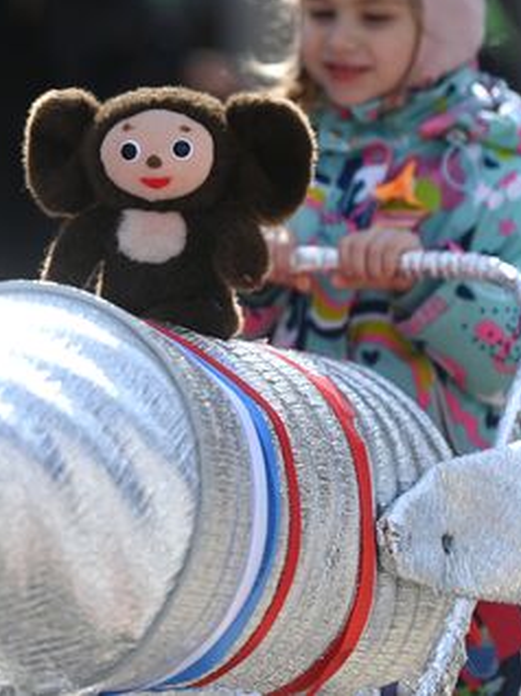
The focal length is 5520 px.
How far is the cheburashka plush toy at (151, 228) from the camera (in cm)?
580.5
